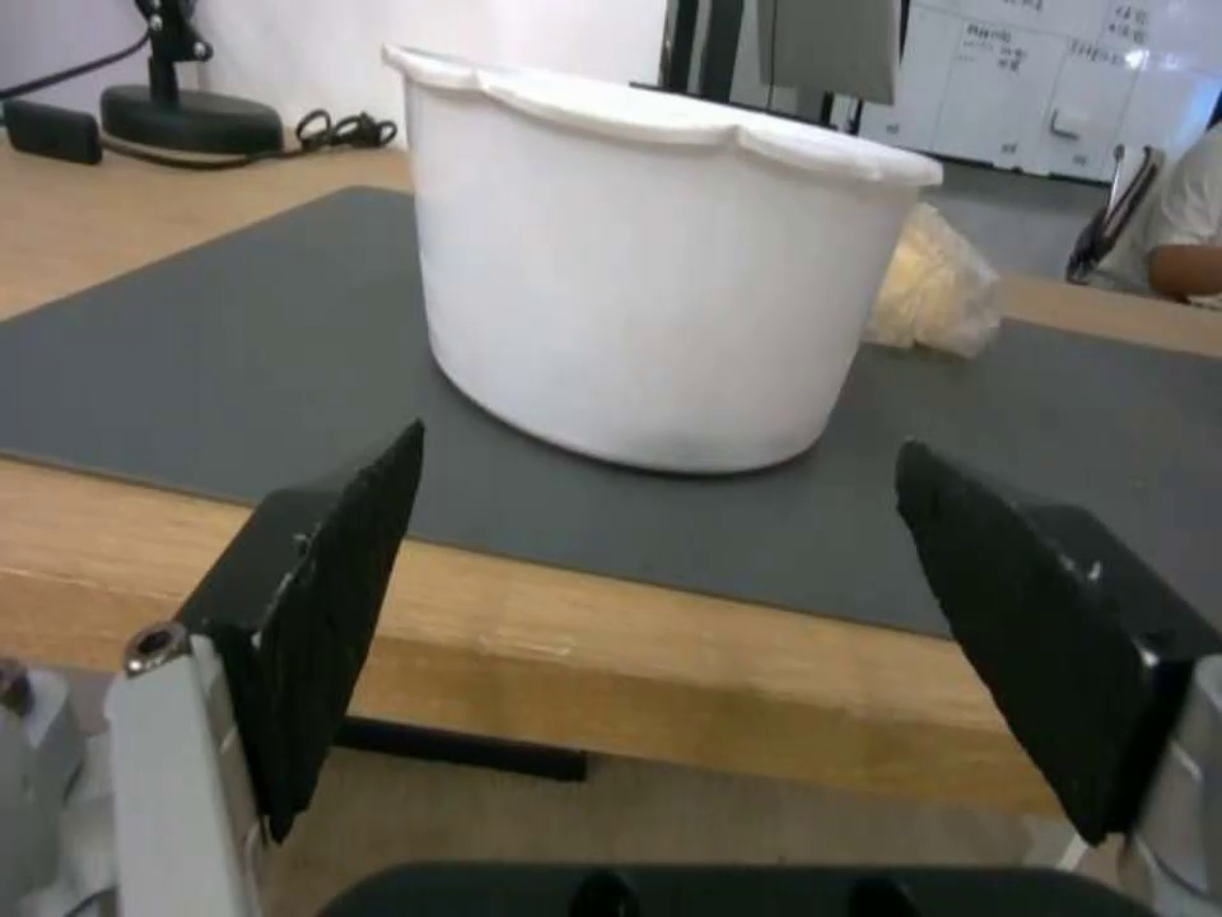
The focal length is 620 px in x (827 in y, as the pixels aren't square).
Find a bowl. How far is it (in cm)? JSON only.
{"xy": [649, 256], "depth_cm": 18.8}
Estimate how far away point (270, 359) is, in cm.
25.2
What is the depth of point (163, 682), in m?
0.069
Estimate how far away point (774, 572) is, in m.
0.193
